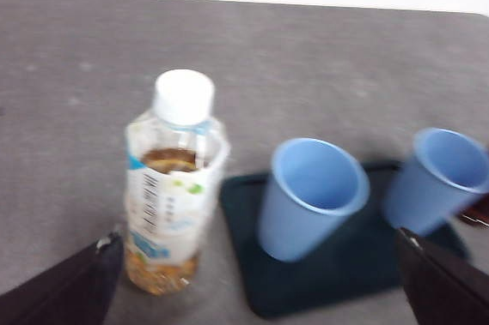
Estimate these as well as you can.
If I'm looking through this camera, how far away is the bottle located at (178, 145)? Answer: Approximately 23.3cm
How wide is the bottle located at (178, 145) from the gripper's point of view? Answer: Approximately 5.8cm
